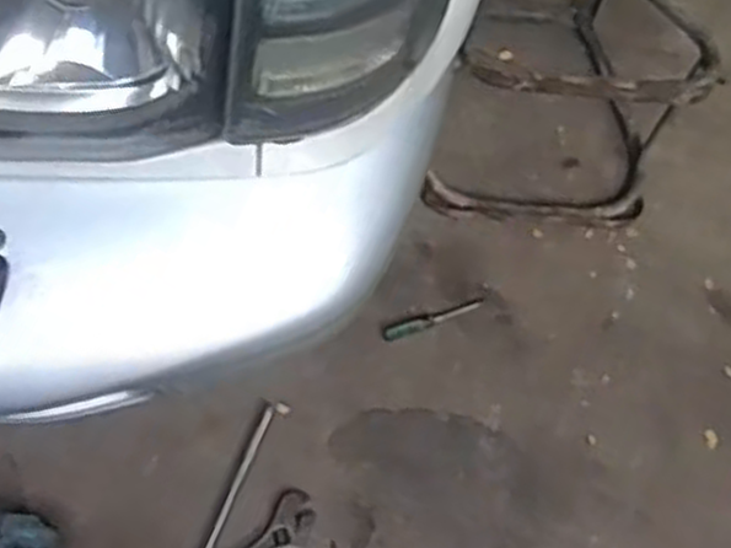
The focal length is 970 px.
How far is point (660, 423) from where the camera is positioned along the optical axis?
4.810 ft

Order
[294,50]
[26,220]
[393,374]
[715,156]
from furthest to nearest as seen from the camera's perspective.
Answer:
[715,156], [393,374], [26,220], [294,50]

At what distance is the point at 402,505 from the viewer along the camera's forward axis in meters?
1.361

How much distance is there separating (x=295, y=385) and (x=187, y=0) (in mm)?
888

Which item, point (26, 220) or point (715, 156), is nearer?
point (26, 220)

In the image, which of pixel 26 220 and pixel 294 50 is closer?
pixel 294 50

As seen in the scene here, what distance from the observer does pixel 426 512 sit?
1.360 m

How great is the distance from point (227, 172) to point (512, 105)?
953mm

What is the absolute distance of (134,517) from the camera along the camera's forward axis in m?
1.282

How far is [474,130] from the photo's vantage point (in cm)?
160.3

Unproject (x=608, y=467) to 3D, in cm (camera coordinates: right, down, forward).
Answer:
(33.5, 26.7, 143.1)

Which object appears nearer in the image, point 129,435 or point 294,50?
point 294,50

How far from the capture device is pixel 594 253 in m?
1.529

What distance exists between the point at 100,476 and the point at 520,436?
584 mm

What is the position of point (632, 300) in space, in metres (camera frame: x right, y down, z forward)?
(0.396, 0.036, 1.518)

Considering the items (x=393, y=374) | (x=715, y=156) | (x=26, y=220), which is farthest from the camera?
(x=715, y=156)

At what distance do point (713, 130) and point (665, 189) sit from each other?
14.7 centimetres

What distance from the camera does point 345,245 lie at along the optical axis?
785 millimetres

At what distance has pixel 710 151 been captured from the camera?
163.5 cm

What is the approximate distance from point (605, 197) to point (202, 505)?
2.597 feet

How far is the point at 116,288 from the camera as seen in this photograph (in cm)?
76.4

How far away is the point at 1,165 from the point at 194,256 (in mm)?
166

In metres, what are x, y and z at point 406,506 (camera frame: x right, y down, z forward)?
(0.051, 0.312, 1.361)
